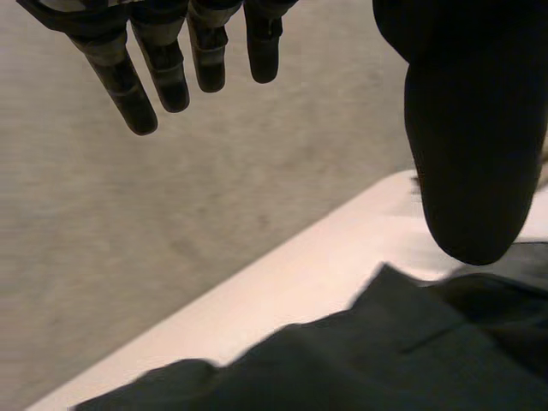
Q: What depth would a depth sensor at the camera report for the point at 80,122 (cm)? Tell me briefly.
A: It's roughly 57 cm from the lens.
Q: What's nearer the camera in this picture, the point at 72,213 or the point at 187,247? Tell me briefly.
A: Closer: the point at 72,213
Q: Please compute the straight-line distance between the point at 80,122 and the point at 187,247. (Unit: cm) Tell me briefly.
A: Just about 29 cm.
Q: How far is the point at 327,240 from where the picture was taken (cm)? Tell me briefly.
A: Somewhere near 64 cm.
